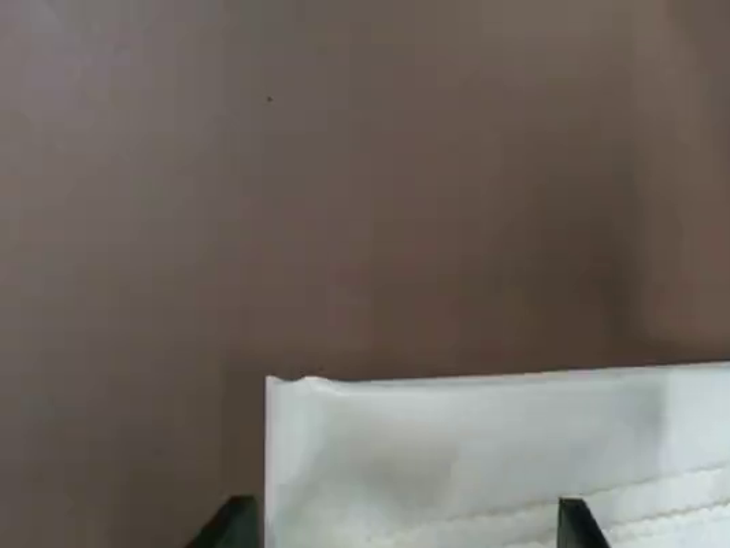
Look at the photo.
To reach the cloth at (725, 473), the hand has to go right.
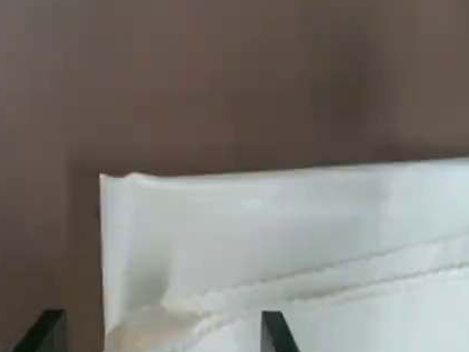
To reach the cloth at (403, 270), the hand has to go right.
